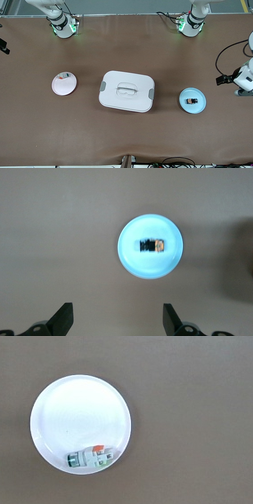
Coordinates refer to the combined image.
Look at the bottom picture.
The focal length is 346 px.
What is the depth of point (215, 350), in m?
0.624
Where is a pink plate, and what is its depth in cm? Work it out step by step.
Position in the image: (81, 413)
Edges: (30, 425), (131, 425)
Size in pixels = 131 − 30 = 101 px
True size ≈ 18.4 cm
Distance from the camera = focal length × true size / size in pixels = 346 × 18.4 / 101 = 63.0 cm
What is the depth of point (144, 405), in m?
0.639
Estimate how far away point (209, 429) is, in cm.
64.0
